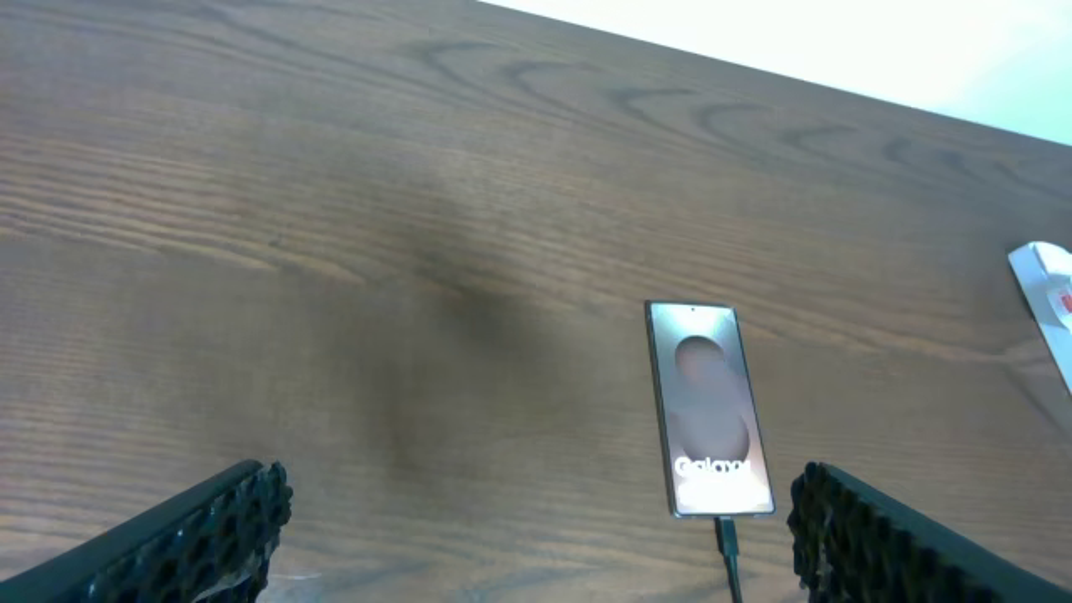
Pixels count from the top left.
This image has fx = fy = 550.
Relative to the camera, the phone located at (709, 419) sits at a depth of 40.2 centimetres.
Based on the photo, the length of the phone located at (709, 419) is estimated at 16.0 centimetres.
